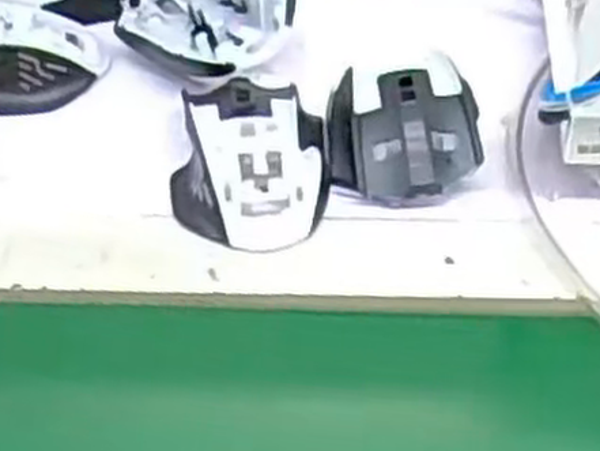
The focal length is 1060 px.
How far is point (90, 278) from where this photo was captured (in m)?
0.47

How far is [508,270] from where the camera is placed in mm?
478

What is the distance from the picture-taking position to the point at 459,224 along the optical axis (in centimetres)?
50.2

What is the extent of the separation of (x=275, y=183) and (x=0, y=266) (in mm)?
132

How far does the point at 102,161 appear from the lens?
0.53 m

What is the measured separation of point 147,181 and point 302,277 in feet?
0.32

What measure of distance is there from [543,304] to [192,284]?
0.15 m

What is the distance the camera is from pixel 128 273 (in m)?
0.47

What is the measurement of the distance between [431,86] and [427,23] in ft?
0.36

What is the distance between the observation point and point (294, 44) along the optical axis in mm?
610

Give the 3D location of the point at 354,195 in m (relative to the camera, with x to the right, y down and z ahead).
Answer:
(0.026, -0.014, 0.512)

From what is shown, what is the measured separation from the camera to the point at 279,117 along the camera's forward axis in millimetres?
506

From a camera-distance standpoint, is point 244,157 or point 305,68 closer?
point 244,157

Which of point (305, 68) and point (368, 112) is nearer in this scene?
point (368, 112)

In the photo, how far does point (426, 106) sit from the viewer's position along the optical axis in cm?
51.0

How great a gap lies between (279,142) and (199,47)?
0.11 m

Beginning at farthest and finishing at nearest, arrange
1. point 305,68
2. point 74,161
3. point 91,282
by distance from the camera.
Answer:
point 305,68 → point 74,161 → point 91,282

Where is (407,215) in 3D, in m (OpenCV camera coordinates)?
(0.051, -0.004, 0.507)

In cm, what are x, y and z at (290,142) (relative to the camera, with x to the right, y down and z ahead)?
(-0.5, -3.9, 50.1)

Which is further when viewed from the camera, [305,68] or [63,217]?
[305,68]

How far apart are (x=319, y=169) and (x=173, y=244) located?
0.08 meters

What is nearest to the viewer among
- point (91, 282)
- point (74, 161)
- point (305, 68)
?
point (91, 282)

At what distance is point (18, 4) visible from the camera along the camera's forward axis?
0.58m
